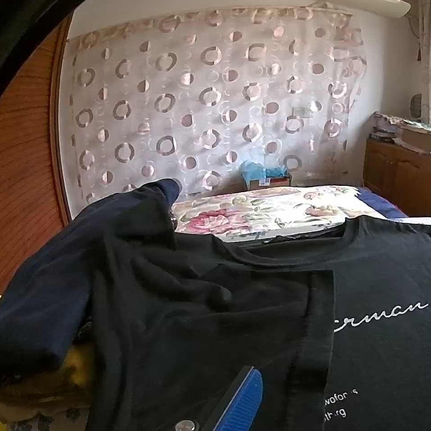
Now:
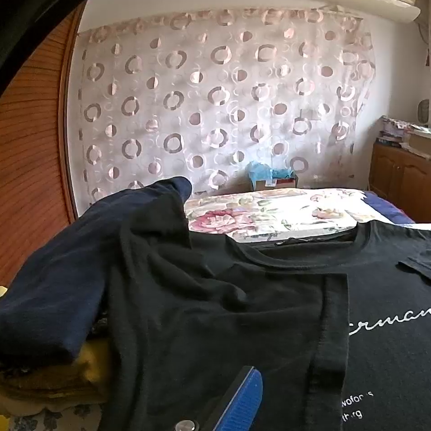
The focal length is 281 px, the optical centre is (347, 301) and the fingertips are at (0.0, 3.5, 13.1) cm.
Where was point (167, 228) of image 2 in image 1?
[151, 230]
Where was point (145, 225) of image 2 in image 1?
[129, 229]
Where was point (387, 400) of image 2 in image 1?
[372, 399]
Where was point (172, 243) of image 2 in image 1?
[156, 246]
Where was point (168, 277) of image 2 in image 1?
[151, 280]
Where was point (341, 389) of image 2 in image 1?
[324, 388]
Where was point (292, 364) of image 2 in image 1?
[273, 364]
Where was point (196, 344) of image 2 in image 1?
[178, 346]
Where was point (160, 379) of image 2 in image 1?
[142, 382]
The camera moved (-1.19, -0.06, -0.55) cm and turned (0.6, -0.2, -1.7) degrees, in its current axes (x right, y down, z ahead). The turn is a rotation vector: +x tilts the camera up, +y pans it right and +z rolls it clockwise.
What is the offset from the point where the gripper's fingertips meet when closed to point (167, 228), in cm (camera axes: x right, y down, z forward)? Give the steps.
Same point in image 1: (151, 230)
Lens distortion: too large to triangulate
Depth by eye ≈ 20.7 cm
Right of the camera ≈ -16.0 cm
Down from the camera ≈ -6.5 cm
From the fingertips = (right, down, depth) - fingertips = (-16.0, -6.5, 20.7) - (0.0, 3.5, 13.1) = (-16.0, -10.0, 7.6) cm
Between the fingers? no
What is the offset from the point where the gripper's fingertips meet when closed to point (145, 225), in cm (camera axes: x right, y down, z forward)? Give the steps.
Same point in image 1: (129, 229)
Lens distortion: too large to triangulate
Depth by eye ≈ 18.7 cm
Right of the camera ≈ -17.1 cm
Down from the camera ≈ -6.4 cm
From the fingertips = (right, down, depth) - fingertips = (-17.1, -6.4, 18.7) - (0.0, 3.5, 13.1) = (-17.1, -9.9, 5.6) cm
Between the fingers? no
